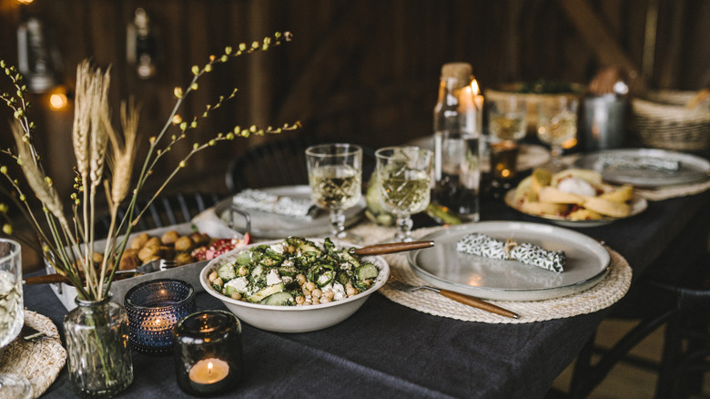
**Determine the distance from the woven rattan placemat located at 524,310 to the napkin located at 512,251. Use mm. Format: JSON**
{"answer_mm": 143}

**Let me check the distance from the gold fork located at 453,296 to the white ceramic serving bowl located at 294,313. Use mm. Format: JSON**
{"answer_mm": 221}

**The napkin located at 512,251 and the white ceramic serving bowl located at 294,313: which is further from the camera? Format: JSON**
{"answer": "napkin"}

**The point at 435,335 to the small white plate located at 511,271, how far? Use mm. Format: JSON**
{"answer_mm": 195}

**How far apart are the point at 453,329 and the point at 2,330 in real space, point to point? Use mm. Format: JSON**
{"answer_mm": 525}

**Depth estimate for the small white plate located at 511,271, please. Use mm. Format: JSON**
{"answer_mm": 1282}

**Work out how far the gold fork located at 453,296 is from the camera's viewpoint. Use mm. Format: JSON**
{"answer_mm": 1210}

